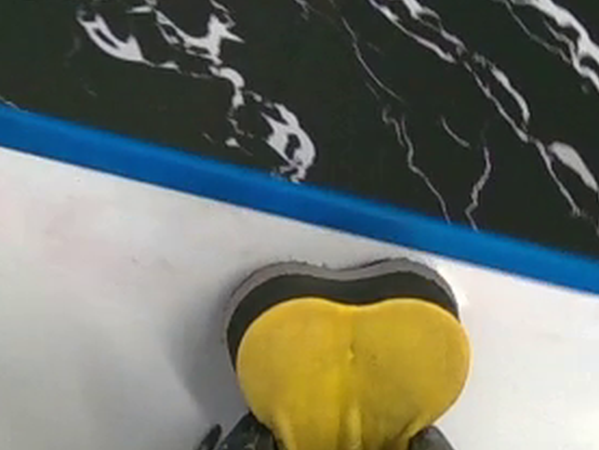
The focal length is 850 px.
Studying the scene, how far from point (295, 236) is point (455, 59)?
248 mm

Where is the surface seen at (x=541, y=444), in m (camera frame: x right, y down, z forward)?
(0.047, 0.043, 0.159)

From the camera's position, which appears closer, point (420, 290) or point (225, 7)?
point (420, 290)

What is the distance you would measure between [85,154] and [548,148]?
26.5 centimetres

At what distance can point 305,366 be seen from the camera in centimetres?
12.6

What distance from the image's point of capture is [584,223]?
353mm

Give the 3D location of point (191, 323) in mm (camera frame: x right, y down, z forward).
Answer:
(-19, 17, 148)

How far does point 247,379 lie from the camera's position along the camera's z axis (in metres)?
0.127

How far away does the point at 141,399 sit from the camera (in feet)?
0.499

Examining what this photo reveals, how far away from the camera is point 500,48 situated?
380 millimetres

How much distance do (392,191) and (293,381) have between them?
21.6cm

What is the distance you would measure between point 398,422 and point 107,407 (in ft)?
0.182

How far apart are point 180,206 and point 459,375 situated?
0.054 meters

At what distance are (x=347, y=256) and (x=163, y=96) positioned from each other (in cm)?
20.2

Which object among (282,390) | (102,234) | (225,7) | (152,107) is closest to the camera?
(282,390)

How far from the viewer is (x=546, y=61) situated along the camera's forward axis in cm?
38.4

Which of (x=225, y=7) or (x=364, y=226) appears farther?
(x=225, y=7)

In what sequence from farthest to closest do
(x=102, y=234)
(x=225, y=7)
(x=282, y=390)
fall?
(x=225, y=7) > (x=102, y=234) > (x=282, y=390)

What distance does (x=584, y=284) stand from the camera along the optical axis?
148 mm

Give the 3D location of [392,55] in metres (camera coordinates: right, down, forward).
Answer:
(0.040, -0.071, 0.363)

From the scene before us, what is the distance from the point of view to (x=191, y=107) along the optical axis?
0.330m

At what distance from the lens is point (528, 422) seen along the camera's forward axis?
15.9 cm

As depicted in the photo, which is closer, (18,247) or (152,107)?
(18,247)
